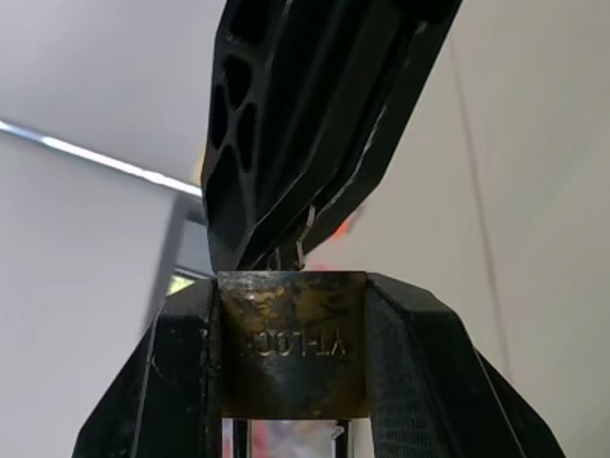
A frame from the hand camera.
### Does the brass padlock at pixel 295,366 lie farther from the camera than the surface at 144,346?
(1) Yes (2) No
1

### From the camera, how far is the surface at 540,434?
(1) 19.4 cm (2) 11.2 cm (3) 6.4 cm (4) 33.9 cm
3

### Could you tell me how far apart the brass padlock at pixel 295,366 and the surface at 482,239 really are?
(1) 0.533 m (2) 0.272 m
2

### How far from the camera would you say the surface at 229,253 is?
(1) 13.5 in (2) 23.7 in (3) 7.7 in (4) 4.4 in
4

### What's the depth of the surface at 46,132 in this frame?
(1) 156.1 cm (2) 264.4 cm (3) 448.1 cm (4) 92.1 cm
4

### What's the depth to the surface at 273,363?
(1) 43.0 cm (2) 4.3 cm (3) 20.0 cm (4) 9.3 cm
4

